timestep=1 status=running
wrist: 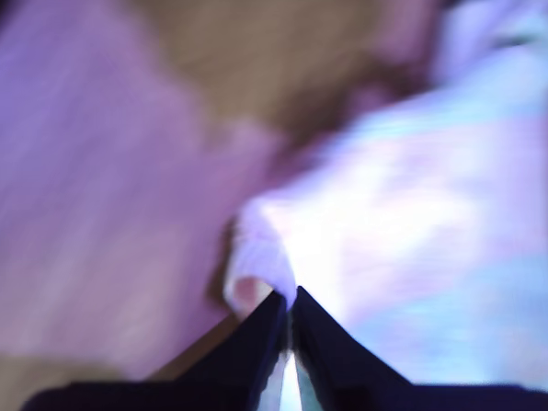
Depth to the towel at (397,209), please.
I'd estimate 19 cm.
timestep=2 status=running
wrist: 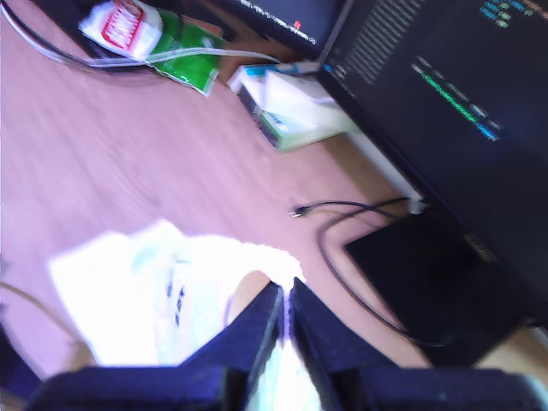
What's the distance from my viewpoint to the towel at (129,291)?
Close to 36 cm.
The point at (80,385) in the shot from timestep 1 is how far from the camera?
The point at (80,385) in the shot from timestep 1 sits about 6 cm away.
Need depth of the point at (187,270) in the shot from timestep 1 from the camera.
It's 15 cm away.
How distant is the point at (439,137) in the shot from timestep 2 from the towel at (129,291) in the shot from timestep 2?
It comes to 33 cm.
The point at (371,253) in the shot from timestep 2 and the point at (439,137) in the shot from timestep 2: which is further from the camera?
The farther one is the point at (371,253) in the shot from timestep 2.
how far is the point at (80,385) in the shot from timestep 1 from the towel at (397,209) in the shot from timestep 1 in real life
The distance is about 16 cm.
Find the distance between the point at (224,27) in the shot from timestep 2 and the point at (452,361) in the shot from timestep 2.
Best guess: 59 cm.
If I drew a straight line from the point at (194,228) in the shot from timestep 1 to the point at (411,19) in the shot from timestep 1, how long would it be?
Around 16 cm.
